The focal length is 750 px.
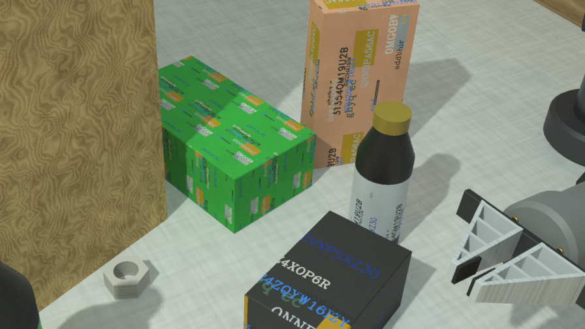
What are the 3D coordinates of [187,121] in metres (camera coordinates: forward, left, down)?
(0.694, 0.098, -0.040)

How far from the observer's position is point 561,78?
3.008ft

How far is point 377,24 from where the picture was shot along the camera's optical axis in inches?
26.19

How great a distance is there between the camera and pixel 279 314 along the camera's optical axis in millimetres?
522

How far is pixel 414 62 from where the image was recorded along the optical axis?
926 mm

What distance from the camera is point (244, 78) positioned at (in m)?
0.88

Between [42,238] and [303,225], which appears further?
[303,225]

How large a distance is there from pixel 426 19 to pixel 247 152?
45.8cm

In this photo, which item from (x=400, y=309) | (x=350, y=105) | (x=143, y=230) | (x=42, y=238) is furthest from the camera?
(x=350, y=105)

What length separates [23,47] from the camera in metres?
0.47

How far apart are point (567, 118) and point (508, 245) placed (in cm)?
37.9

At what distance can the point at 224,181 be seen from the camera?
64.5cm

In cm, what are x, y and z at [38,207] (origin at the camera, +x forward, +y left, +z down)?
(54.2, 18.4, 3.1)

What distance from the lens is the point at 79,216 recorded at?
1.915ft

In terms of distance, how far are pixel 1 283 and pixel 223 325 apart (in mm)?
216

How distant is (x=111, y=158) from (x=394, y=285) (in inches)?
9.50

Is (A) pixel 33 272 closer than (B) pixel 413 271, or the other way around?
(A) pixel 33 272

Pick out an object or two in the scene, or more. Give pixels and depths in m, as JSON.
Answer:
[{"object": "box", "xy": [230, 145], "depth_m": 0.668}, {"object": "nut", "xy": [123, 269], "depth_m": 0.623}, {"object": "bottle", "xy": [383, 172], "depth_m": 0.602}]
